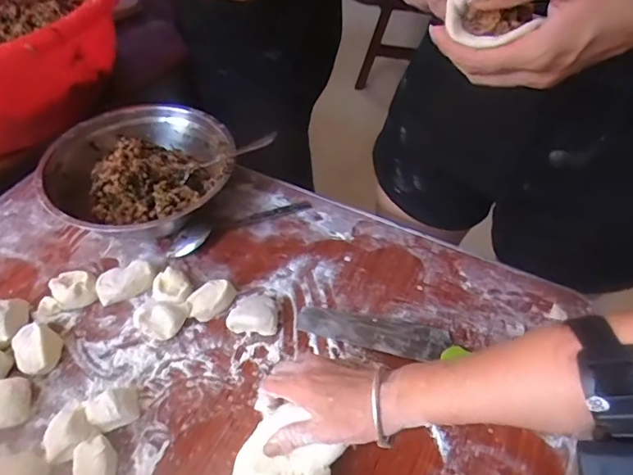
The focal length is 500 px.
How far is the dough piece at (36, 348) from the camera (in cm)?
52.5
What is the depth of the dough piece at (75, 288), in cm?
57.7
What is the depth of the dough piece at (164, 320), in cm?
55.1
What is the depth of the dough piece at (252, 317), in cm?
56.3
